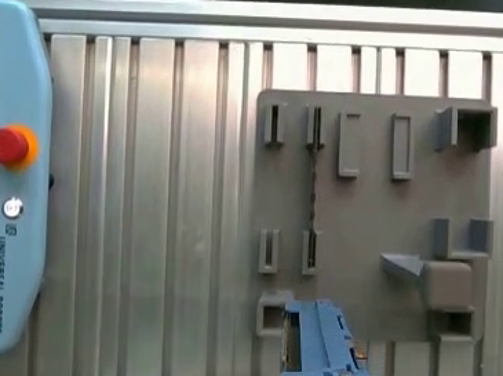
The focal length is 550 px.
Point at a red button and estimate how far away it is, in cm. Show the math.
Pixel: (7, 143)
Endpoints: (1, 164), (13, 128)
Apparent size = sqrt((13 - 1)^2 + (164 - 128)^2) = 38 px
Actual size: about 3.0 cm
Distance from the camera = focal length * actual size / apparent size = 550 * 3.0 / 38 = 43.4 cm
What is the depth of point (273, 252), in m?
0.462
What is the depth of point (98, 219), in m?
0.481
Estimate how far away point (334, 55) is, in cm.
48.8
